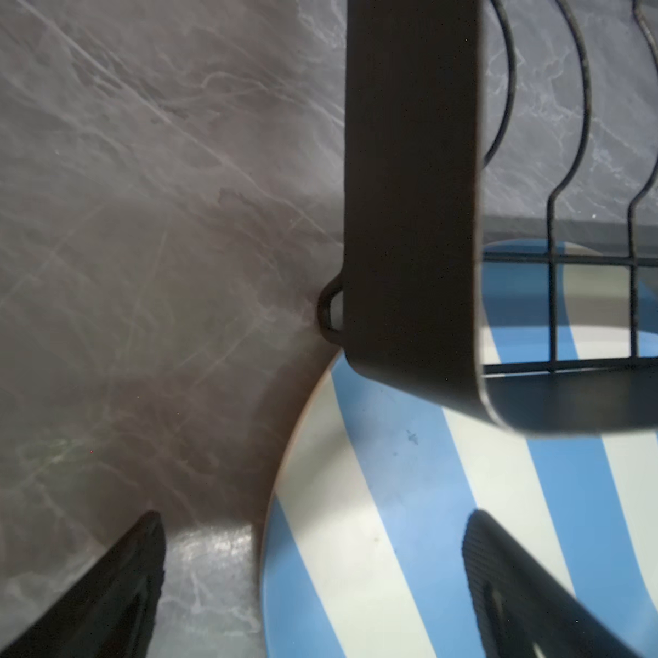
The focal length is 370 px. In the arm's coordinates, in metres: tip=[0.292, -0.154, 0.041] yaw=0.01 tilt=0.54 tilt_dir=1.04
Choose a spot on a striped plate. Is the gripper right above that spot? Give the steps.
Striped plate: pixel (373, 511)
Going straight down, the gripper lands at: (294, 485)
Offset right in the image ~ 0.029 m
Offset up in the image ~ -0.012 m
Image right, in the arm's axes = (cos(yaw), sin(yaw)) = (cos(0.01), sin(0.01)) = (1.000, 0.010)
Image up, in the arm's axes = (-sin(yaw), cos(yaw)) = (-0.010, 1.000)
Move = offset right * image right + offset up * image up = 0.029 * (1.000, 0.010) + (-0.012) * (-0.010, 1.000) = (0.029, -0.012) m
New position = tip + move = (0.292, -0.154) + (0.029, -0.012) = (0.321, -0.166) m
Length of the move = sqrt(0.029**2 + (-0.012)**2) = 0.031 m
Lined up (within 0.02 m)? 0.031 >= 0.02, so no
